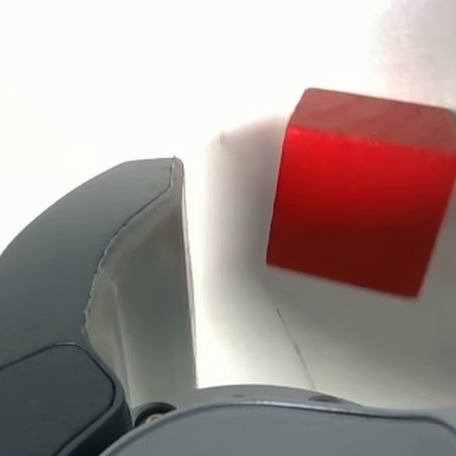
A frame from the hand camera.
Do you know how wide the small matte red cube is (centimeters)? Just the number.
3.8
